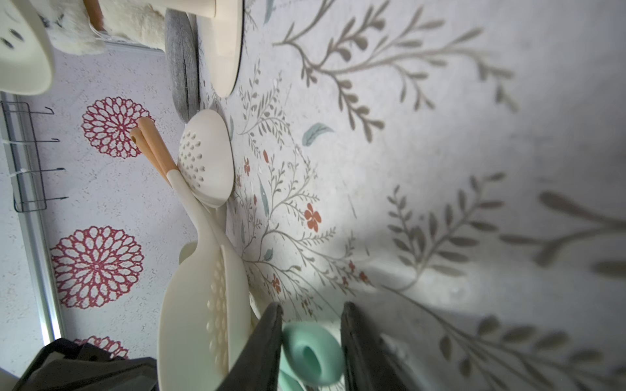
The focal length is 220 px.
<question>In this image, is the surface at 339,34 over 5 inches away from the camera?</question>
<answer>no</answer>
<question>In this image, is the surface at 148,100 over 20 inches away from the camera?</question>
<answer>yes</answer>
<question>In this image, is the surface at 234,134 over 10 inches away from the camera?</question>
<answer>no</answer>
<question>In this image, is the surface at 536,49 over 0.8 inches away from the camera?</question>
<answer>yes</answer>
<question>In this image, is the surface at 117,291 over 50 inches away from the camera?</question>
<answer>no</answer>
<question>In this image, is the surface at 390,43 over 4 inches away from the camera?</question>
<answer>no</answer>
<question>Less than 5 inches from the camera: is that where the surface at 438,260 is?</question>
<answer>yes</answer>
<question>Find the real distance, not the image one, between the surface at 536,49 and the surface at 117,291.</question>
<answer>about 35.3 inches</answer>
